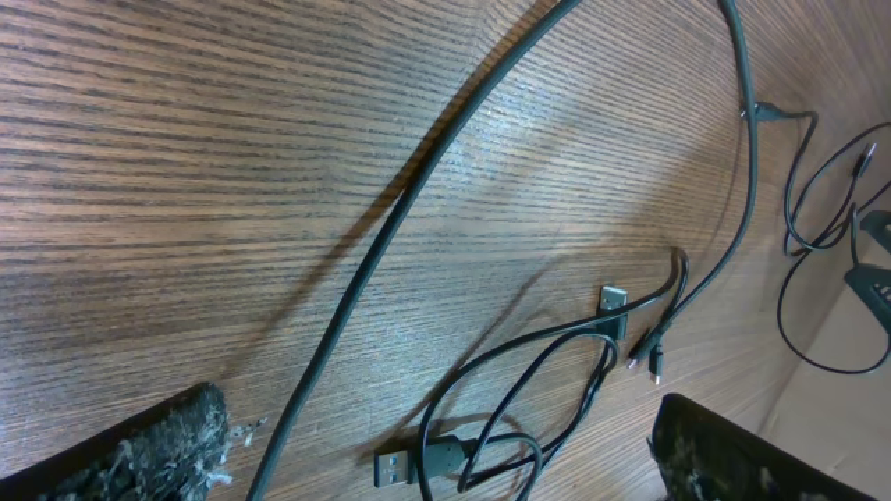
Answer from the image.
Q1. Where is the USB plug located at [397, 464] relative to my fingertips, in my own frame? Give it in cm.
A1. 1.9 to the left; 8.4 down; 5.4 forward

